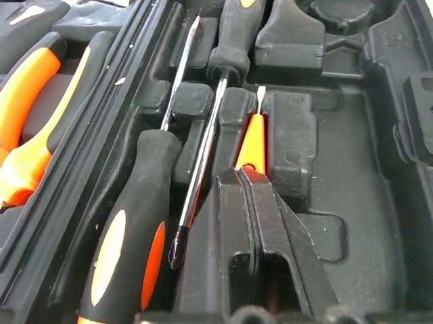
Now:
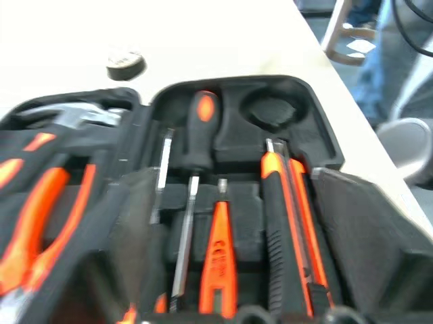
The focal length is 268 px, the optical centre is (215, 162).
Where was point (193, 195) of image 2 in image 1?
[219, 101]
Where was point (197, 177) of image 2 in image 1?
[227, 79]
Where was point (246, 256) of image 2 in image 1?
[285, 189]
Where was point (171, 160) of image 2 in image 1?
[195, 57]
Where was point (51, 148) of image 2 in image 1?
[40, 25]
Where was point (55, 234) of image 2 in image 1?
[36, 131]
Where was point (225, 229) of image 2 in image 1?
[259, 150]
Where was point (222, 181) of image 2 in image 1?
[262, 87]
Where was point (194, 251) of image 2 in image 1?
[213, 173]
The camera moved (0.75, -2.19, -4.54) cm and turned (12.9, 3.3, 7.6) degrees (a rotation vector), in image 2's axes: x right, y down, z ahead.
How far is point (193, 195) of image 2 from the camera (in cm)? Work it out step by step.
Match in image 1: (219, 101)
Lens distortion: small
With the camera's turn undone = (219, 101) rotated by (-12.9, -3.3, -7.6) degrees = (200, 163)
Parallax in y = 163 - 195 = -32 px
Pixels from centre = 163 - 162 = 1 px
Depth = (focal length × move down - pixels from centre × move ahead) / parallax = (268 × (-2.19) - 1 × (-4.54)) / (-32) = (-586.92 - (-4.54)) / (-32) = -582.38 / (-32) = 18.2 cm
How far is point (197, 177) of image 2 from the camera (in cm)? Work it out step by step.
Match in image 1: (227, 79)
Lens distortion: small
With the camera's turn undone = (227, 79) rotated by (-12.9, -3.3, -7.6) degrees = (205, 142)
Parallax in y = 142 - 177 = -35 px
Pixels from centre = 142 - 162 = -20 px
Depth = (focal length × move down - pixels from centre × move ahead) / parallax = (268 × (-2.19) - (-20) × (-4.54)) / (-35) = (-586.92 - 90.8) / (-35) = -677.72 / (-35) = 19.4 cm
